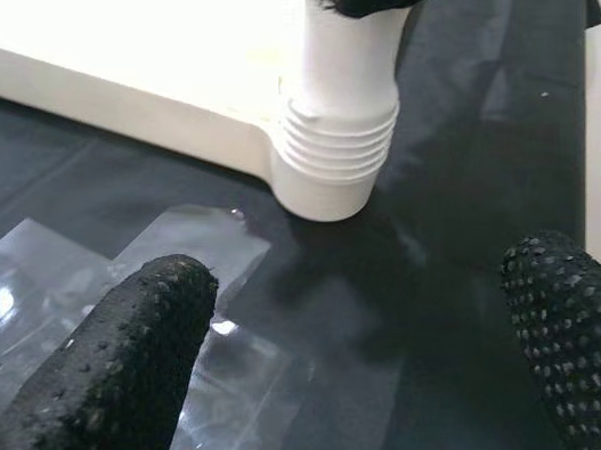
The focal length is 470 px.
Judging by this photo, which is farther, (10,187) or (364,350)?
(10,187)

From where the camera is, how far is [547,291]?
0.078 metres

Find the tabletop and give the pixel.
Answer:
[126,22]

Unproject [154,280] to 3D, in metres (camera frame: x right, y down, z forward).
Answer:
(-0.025, 0.010, 0.081)

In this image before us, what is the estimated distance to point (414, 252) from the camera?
0.730 ft

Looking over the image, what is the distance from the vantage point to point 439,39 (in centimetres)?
38.1

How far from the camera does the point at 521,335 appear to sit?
0.290 feet

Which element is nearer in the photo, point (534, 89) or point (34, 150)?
point (34, 150)

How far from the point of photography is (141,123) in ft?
0.828

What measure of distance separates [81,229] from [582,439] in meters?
0.204

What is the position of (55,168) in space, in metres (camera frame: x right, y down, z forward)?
(-0.123, -0.029, 0.239)

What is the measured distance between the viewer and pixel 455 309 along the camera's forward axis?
204mm

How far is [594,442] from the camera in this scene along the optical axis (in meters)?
0.066

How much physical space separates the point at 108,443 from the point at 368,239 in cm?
17.7

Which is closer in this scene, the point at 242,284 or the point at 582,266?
the point at 582,266

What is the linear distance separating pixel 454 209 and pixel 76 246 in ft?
0.607

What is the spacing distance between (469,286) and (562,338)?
0.468ft

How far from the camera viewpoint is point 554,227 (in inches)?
9.65
